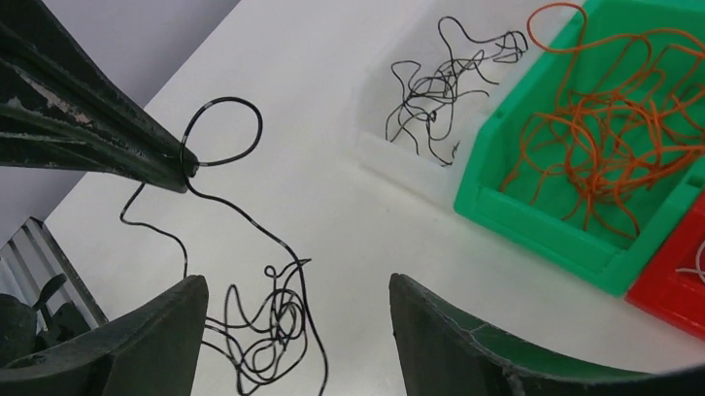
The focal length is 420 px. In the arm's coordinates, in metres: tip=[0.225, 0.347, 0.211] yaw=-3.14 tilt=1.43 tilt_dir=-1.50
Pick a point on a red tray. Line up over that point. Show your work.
Red tray: at (669, 293)
Spot straight below the gripper: (411, 381)
Error right in the picture ≈ 0.156 m
Error up in the picture ≈ 0.029 m
Picture right, in the arm's axes = (cos(yaw), sin(yaw)) = (cos(-3.14), sin(-3.14)) = (-1.000, -0.002)
Picture up, in the arm's axes = (-sin(yaw), cos(yaw)) = (0.002, -1.000)
Move = error right × picture right + error up × picture up = 0.156 × (-1.000, -0.002) + 0.029 × (0.002, -1.000) = (-0.156, -0.029) m
Target = tip + move = (0.225, 0.347) + (-0.156, -0.029) = (0.069, 0.318) m
Length of the move = √((-0.156)² + (-0.029)²) = 0.159 m
Lined up before the move (within 0.02 m)? 0.159 ≥ 0.02, so no
